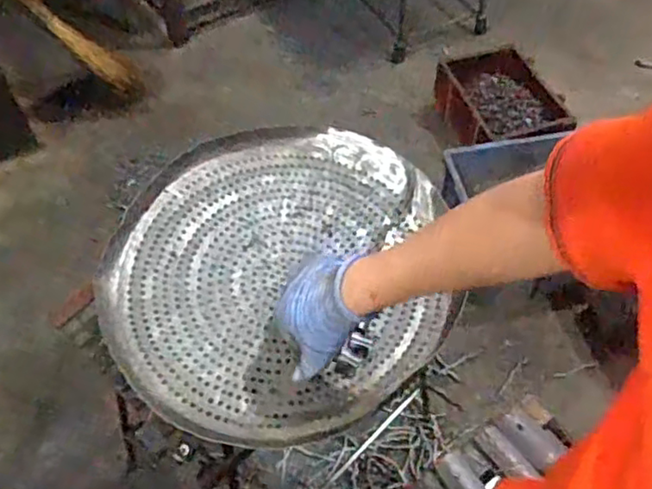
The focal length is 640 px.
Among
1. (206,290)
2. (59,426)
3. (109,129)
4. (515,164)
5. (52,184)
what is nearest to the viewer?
(206,290)

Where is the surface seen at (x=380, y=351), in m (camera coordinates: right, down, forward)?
(0.058, 0.112, 0.667)

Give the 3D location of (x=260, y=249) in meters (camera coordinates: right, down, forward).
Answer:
(-0.076, 0.006, 0.747)

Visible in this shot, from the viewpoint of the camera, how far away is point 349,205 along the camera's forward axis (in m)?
0.78

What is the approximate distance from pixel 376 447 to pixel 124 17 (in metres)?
1.78

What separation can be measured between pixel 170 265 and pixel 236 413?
0.635 feet

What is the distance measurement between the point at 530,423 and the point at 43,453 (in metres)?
0.98

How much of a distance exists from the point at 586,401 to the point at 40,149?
1562 millimetres

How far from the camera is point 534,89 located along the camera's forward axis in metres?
1.66

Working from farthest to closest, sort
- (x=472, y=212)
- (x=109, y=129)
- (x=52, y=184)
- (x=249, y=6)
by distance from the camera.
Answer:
1. (x=249, y=6)
2. (x=109, y=129)
3. (x=52, y=184)
4. (x=472, y=212)

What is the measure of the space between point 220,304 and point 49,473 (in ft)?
2.50

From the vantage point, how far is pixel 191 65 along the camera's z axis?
190.6 centimetres

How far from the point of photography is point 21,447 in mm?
1244

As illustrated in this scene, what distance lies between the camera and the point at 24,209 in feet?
5.51

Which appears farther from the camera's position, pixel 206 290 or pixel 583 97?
pixel 583 97

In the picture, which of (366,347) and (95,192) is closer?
(366,347)

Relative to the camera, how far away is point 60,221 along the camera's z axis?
1.72 metres

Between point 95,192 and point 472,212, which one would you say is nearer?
point 472,212

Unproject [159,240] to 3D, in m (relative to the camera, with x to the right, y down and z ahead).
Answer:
(-0.192, -0.005, 0.745)

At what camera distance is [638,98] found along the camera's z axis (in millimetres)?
1830

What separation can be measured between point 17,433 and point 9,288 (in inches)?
20.98

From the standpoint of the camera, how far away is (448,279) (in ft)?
1.59

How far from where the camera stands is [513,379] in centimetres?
133.7
